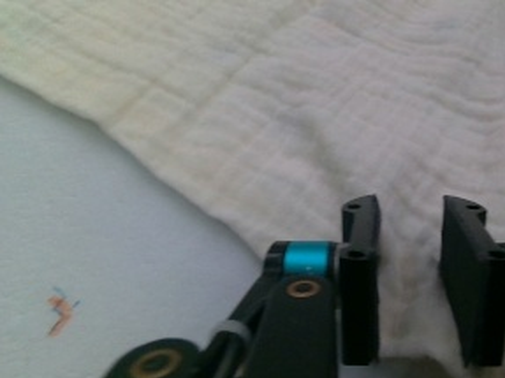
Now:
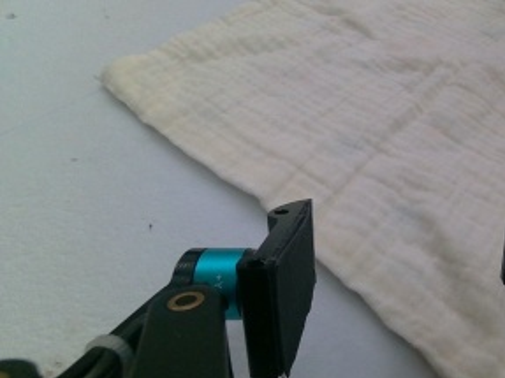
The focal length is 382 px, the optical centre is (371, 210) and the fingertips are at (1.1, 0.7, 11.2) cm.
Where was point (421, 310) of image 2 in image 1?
[300, 232]
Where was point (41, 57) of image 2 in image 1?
out of view
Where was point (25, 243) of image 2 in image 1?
out of view
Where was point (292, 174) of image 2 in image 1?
[144, 90]
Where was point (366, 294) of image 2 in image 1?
[233, 221]
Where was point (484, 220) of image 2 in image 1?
[379, 120]
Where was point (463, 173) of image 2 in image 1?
[359, 69]
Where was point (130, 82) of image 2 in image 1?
out of view
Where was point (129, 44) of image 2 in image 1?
out of view
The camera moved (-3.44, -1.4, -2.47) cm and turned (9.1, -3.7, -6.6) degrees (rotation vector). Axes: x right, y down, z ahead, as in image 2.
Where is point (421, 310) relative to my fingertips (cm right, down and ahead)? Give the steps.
In image 1: (300, 232)
Lens distortion: small
Corrected for the turn = (300, 232) rotated by (-9.1, 3.7, 6.6) degrees = (318, 286)
Disparity in x = 318 - 421 = -103 px
Pixels from centre = 318 - 371 = -53 px
Depth = (focal length · move right - pixels from centre · move ahead) / disparity = (382 · (-3.44) - (-53) · (-2.47)) / (-103) = (-1314.08 - 130.91) / (-103) = -1444.99 / (-103) = 14.0 cm
Right of the camera = (x - centre x) · depth / focal length = (421 - 371) · 14.0 / 382 = 1.8 cm
Down from the camera = (y - centre y) · depth / focal length = (310 - 210) · 14.0 / 382 = 3.7 cm
Offset = (right, down, depth) - fingertips = (1.8, 3.7, 14.0) - (1.1, 0.7, 11.2) = (0.7, 3.0, 2.8) cm
Between the fingers? no
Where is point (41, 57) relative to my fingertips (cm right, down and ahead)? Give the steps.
In image 1: out of view, so can't triangulate
Depth by eye ≈ 22.3 cm
Right of the camera ≈ -19.4 cm
Down from the camera ≈ -9.0 cm
Offset = (right, down, depth) - fingertips = (-19.4, -9.0, 22.3) - (1.1, 0.7, 11.2) = (-20.5, -9.7, 11.1) cm
Between the fingers? no
